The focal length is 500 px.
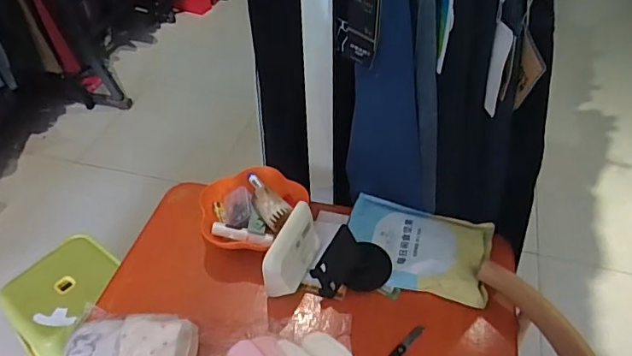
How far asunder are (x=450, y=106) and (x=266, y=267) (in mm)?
353

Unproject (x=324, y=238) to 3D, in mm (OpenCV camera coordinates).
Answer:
(16, 105, 870)

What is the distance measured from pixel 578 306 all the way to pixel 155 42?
87.51 inches

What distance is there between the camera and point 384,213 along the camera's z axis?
2.928 ft

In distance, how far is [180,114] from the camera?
2.327m

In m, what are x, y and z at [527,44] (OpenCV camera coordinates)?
(0.253, -0.160, 0.597)

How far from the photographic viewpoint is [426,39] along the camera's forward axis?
2.078ft

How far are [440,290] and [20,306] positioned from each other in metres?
0.953

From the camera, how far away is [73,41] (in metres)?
2.006

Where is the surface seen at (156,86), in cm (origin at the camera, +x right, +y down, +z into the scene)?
(-75.9, -43.3, 237.6)

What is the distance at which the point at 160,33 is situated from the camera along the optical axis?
2.607 metres

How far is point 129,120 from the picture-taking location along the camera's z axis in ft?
7.318

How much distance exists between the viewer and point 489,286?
784mm

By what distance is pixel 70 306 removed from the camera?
1.187m

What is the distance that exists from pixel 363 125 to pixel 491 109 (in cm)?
20.2

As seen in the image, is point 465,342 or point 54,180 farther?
point 54,180

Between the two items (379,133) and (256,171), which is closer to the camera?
(379,133)

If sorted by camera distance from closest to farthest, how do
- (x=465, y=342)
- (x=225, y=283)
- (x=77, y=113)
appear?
(x=465, y=342)
(x=225, y=283)
(x=77, y=113)

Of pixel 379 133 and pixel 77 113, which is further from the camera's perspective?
pixel 77 113

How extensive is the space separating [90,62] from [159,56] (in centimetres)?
44.7

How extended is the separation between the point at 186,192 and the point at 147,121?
4.768 ft

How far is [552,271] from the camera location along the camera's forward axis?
1.606 meters

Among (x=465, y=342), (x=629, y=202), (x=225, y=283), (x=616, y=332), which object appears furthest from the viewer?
(x=629, y=202)
